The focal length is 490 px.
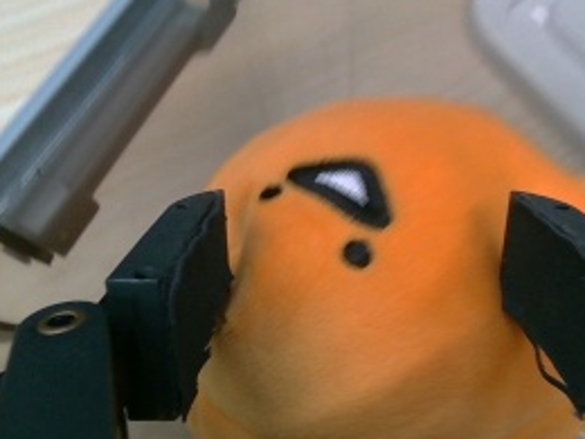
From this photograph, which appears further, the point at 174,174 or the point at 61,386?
the point at 174,174

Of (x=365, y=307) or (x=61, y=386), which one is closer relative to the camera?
(x=61, y=386)

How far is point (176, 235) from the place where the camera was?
0.081m

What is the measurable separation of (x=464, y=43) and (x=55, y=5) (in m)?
0.247

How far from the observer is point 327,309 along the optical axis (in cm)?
9.0

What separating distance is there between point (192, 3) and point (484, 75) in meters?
0.179

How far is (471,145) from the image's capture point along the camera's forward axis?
0.376ft

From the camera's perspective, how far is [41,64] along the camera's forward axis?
285 millimetres

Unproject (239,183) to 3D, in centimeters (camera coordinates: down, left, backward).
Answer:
(-0.9, 1.2, -11.6)

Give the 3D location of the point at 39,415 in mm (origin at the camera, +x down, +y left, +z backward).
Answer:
(20, 26, -53)

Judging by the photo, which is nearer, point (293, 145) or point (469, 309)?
point (469, 309)

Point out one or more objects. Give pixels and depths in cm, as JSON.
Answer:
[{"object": "orange plush toy", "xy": [388, 363], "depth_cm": 8.9}]

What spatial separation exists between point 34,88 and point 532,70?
0.276 m

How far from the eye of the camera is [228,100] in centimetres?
26.4

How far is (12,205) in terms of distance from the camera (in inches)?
4.27

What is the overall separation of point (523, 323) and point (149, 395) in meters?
0.064

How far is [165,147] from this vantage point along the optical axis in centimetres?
25.7

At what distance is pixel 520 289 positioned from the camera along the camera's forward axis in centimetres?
8.6
